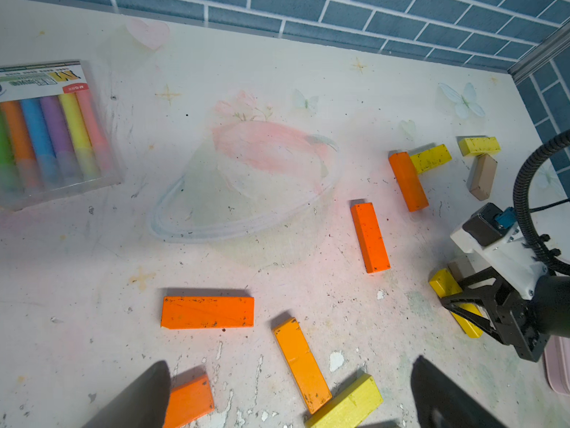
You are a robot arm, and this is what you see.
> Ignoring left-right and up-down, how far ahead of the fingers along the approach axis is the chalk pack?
The chalk pack: 19.8 cm.
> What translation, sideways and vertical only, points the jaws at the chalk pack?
The offset is 25.4 cm left and 5.4 cm up.
